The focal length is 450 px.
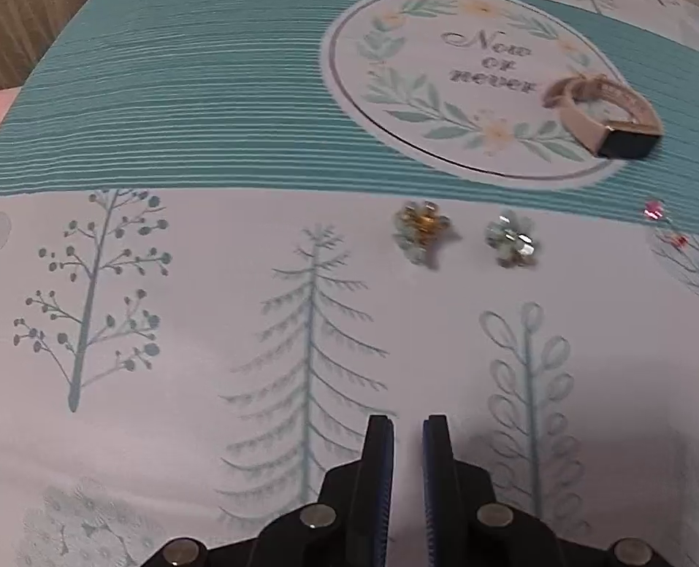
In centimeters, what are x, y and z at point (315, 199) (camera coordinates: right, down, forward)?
(-1.6, -3.7, 19.6)

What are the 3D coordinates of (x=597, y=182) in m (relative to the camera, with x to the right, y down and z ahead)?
(0.128, -0.055, 0.205)

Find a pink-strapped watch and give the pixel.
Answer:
(613, 118)

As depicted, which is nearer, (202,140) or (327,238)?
(327,238)

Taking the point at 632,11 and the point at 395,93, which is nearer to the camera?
the point at 395,93

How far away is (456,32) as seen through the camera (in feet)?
0.846

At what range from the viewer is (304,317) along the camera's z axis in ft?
0.564

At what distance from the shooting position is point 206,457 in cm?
14.9

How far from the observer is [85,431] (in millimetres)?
151

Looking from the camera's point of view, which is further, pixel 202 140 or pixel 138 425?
pixel 202 140

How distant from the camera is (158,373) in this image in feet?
0.531

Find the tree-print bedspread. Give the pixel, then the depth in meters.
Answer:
(145,432), 0.152 meters

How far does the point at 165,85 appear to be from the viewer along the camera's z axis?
0.765 feet

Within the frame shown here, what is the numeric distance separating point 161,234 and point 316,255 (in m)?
0.072

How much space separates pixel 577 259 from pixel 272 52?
20.8 centimetres

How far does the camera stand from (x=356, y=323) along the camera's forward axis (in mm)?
171

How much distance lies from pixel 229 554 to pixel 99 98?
10.51 inches

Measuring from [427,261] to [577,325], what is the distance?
0.229 ft

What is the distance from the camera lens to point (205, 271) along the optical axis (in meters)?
0.181
